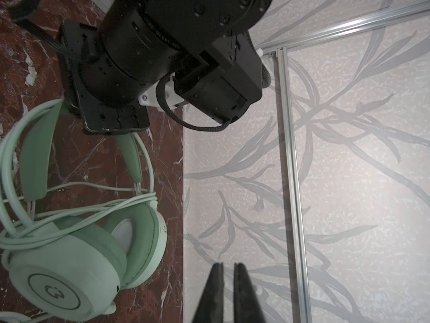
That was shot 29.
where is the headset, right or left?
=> left
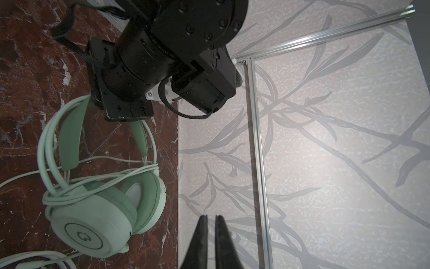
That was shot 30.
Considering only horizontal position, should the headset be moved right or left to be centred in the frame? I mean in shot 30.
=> right
